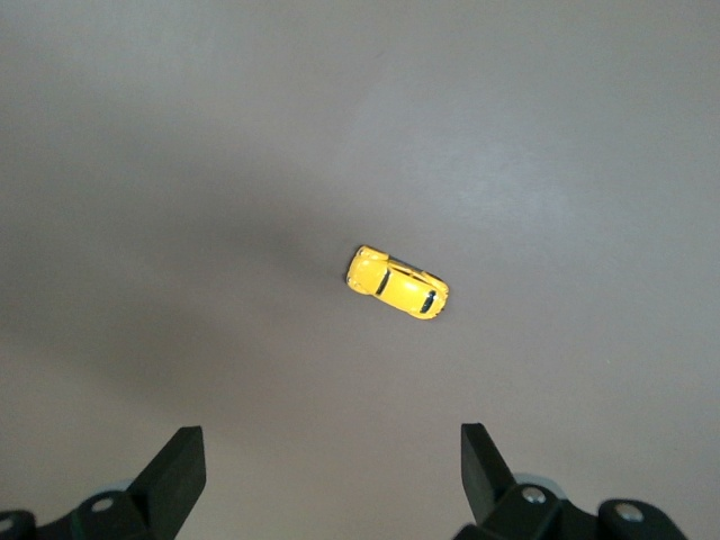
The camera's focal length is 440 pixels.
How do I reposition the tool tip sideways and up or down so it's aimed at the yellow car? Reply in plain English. Shift 1.9 in right and 0.7 in up.
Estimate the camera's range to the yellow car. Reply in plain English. The yellow car sits about 16.6 in away.
